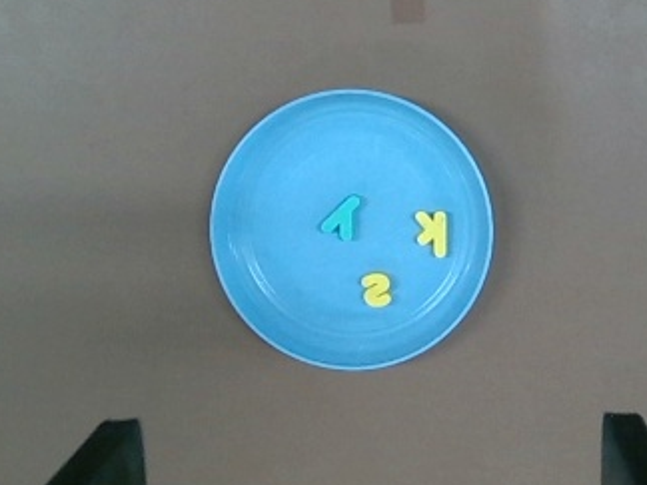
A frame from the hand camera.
Prompt: How far should you strafe to line up with the blue plate at pixel <270, 280>, in inches? Round it. Write numbers in words.
Response: Left: four inches

Prompt: What is the forward (approach-axis) distance from the jaw tips to the blue plate at pixel <270, 280>, in inches? Round it. Write numbers in words.
Response: Fifteen inches

